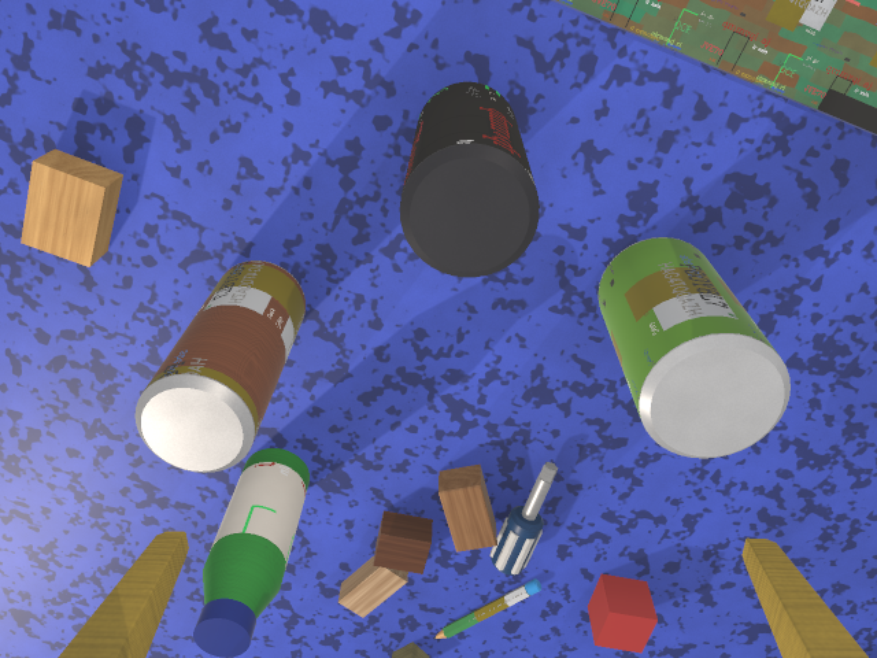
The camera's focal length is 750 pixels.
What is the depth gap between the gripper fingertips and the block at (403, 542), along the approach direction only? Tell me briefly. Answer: 11.0 inches forward.
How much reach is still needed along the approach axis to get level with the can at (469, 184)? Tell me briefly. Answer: The can at (469, 184): 6.5 inches.
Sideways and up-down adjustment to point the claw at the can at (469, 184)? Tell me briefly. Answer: Move 0.1 inches to the right and 0.7 inches up.
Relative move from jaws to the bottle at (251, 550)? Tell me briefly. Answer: 4.6 inches to the left, 8.1 inches down and 8.2 inches forward from the fingertips.
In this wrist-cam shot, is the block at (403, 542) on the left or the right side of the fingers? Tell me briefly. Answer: Left, as far as I can tell.
